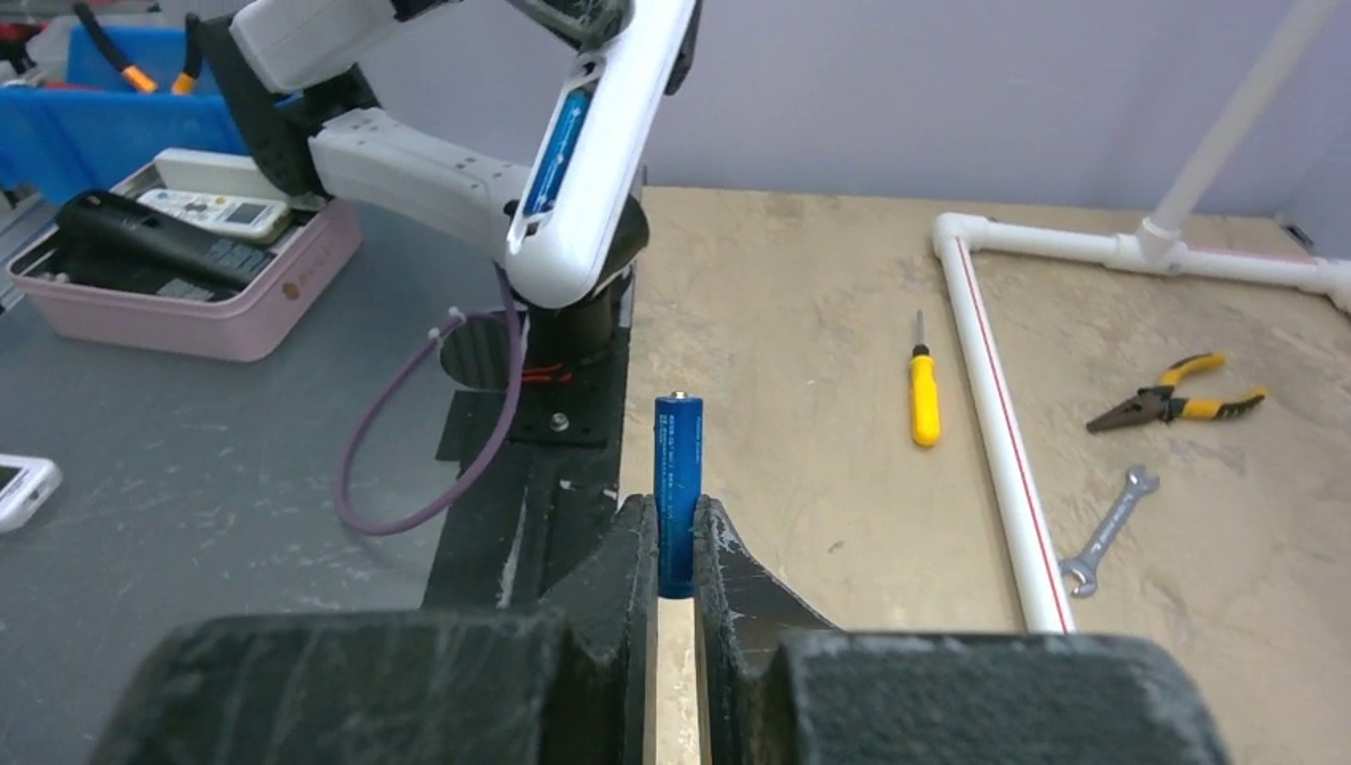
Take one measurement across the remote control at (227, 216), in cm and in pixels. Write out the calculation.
Actual span ≈ 10.7 cm
Opposite edges: (154, 207), (285, 224)
Apparent span = √((285 - 154)² + (224 - 207)²) = 132 px
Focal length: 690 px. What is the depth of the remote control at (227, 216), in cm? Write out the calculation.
Distance from the camera = focal length × actual span / apparent span = 690 × 10.7 / 132 = 55.9 cm
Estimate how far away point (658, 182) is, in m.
0.767
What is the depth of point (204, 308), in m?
0.485
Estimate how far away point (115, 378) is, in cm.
50.9
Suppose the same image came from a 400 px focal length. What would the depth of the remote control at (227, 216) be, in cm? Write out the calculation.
Distance from the camera = focal length × actual span / apparent span = 400 × 10.7 / 132 = 32.4 cm
